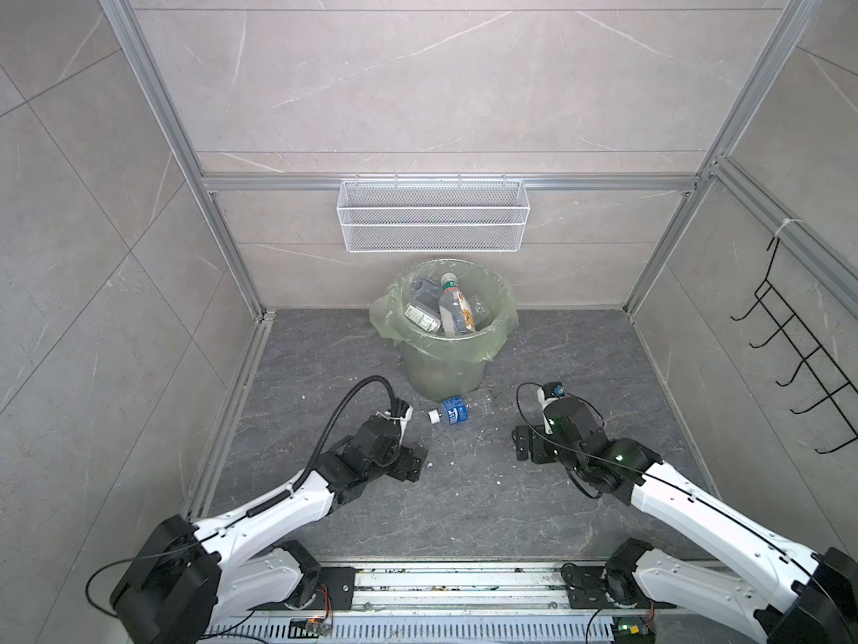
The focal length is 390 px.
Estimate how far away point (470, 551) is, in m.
0.799
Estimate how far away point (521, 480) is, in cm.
89.2
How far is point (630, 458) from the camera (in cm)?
55.9
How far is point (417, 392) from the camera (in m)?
1.032
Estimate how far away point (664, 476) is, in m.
0.527
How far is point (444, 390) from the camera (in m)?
0.991
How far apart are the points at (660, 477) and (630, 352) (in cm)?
68.6
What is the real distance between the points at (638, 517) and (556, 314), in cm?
60.4
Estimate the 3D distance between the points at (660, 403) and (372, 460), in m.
0.794
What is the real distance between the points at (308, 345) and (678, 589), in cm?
97.9
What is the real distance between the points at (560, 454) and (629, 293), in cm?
77.3
